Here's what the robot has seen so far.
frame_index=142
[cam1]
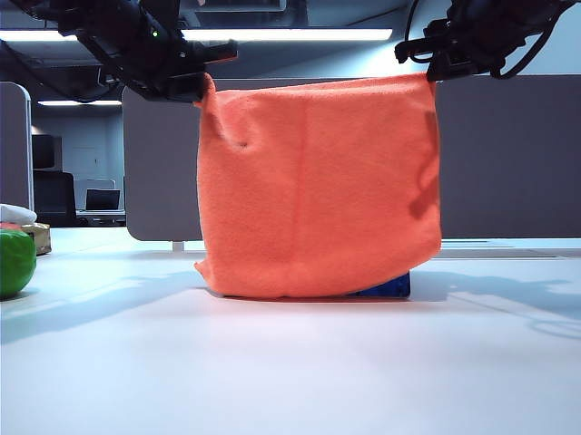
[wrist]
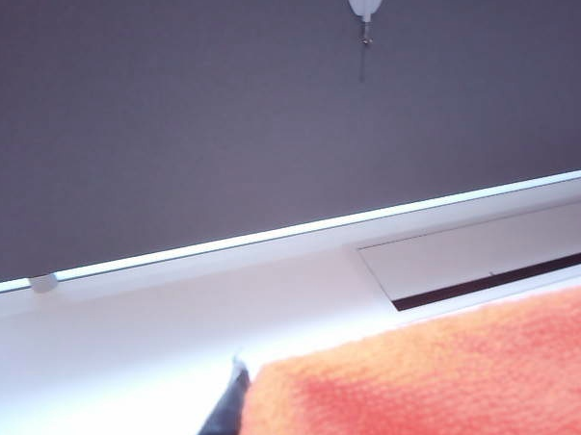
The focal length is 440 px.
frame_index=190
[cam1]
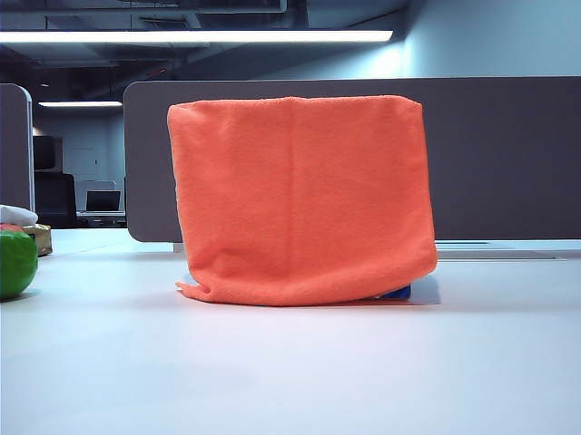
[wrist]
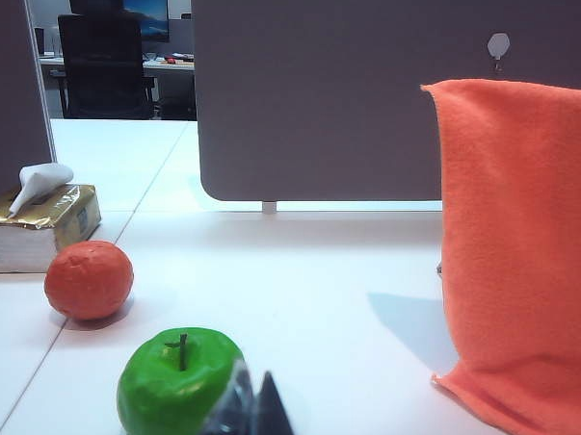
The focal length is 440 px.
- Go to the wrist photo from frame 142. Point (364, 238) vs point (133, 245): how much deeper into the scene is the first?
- 7.2 centimetres
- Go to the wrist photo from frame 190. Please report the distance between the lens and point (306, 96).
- 60.1 centimetres
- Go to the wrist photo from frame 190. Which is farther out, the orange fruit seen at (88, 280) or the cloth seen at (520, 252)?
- The orange fruit
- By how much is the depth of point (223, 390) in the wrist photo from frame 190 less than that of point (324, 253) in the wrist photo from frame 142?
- 21.8 centimetres
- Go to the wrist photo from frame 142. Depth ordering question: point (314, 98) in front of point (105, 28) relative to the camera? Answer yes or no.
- No
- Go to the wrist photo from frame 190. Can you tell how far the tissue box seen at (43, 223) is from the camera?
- 47.2 centimetres
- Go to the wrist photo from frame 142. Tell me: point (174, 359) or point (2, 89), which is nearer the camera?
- Point (2, 89)
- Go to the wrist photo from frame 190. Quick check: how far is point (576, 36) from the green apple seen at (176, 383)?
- 67.6 centimetres
